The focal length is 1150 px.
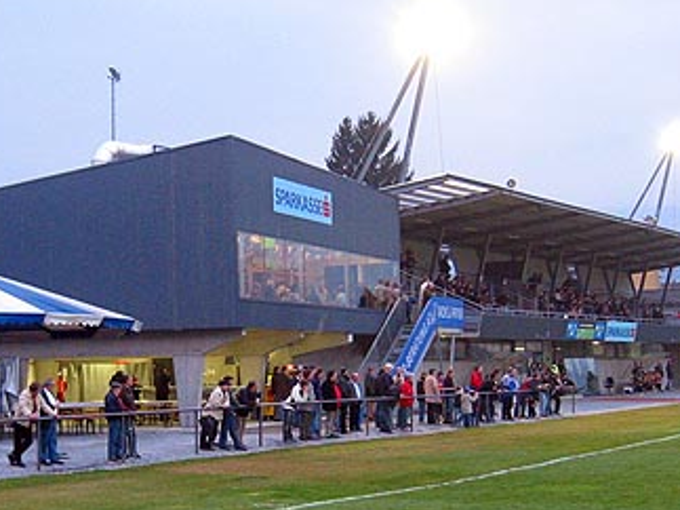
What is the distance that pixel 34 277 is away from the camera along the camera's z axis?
38706mm

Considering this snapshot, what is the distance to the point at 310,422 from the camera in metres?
27.4

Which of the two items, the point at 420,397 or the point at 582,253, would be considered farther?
the point at 582,253

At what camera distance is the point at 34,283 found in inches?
1521

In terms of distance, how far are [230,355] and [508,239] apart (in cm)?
2511

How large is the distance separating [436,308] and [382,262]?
4171mm

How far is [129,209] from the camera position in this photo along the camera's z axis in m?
36.5

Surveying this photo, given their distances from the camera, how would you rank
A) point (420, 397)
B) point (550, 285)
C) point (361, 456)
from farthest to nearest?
point (550, 285) > point (420, 397) > point (361, 456)

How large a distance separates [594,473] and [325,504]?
18.5ft

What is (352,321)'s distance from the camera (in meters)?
40.6

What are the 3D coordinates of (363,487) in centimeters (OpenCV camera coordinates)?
(33, 333, 1638)

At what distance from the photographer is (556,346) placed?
58.9 m

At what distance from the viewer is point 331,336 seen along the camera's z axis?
1594 inches

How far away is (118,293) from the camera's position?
1430 inches

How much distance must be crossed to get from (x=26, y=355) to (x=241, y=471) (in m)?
21.5

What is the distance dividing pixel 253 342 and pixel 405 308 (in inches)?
293

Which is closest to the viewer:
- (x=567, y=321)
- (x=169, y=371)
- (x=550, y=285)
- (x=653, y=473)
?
(x=653, y=473)

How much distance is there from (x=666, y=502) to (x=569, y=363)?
151 feet

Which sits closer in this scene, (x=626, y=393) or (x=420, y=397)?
(x=420, y=397)

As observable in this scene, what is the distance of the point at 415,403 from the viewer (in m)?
32.2

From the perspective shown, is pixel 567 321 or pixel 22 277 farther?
pixel 567 321

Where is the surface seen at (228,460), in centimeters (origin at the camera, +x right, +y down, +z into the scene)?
(-213, 394, 2180)

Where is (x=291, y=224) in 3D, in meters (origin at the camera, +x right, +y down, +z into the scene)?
(-1.60, -1.00, 37.92)
